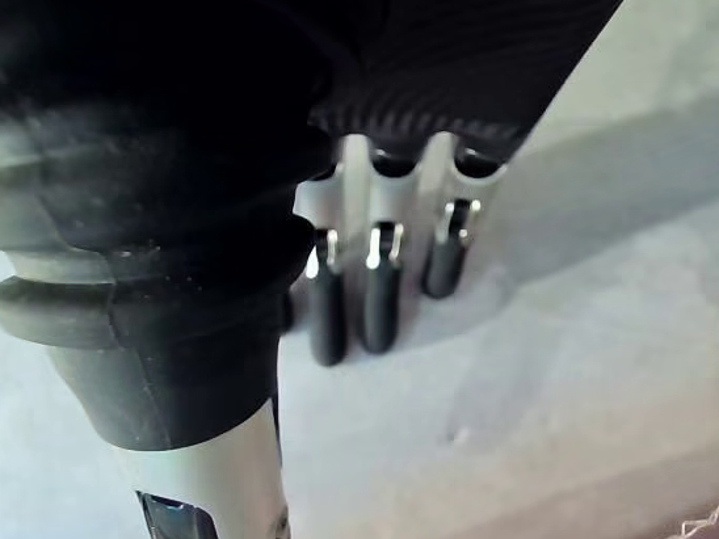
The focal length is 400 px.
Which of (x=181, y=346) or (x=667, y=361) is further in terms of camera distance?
(x=667, y=361)

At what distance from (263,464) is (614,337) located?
0.518ft

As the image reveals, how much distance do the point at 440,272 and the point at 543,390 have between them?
0.068 m

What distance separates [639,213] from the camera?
180 millimetres

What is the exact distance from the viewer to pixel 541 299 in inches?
6.83

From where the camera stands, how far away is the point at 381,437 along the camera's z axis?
0.535 feet

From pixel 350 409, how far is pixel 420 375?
0.033 metres

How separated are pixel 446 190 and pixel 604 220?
0.080 m

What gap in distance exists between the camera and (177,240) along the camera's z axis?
0.057 m

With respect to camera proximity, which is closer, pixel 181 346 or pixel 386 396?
pixel 181 346

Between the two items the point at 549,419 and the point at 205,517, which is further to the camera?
the point at 549,419

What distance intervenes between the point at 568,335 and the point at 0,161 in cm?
18.7

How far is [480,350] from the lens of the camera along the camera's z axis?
0.169 meters

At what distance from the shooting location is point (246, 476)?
86mm

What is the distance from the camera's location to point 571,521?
16.1 cm

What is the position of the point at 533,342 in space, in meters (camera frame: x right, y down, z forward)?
(0.075, 0.032, 0.171)

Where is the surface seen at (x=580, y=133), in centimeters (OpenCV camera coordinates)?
(10.1, -6.2, 18.4)

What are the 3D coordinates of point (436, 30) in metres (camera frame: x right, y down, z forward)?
(0.012, -0.038, 0.065)

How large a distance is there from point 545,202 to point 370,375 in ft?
0.359

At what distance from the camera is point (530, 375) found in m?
0.169

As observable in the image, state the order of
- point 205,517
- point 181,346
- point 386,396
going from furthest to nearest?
point 386,396, point 205,517, point 181,346

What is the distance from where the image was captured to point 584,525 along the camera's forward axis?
0.528 ft

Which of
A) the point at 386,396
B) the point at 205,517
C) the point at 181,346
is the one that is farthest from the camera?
the point at 386,396
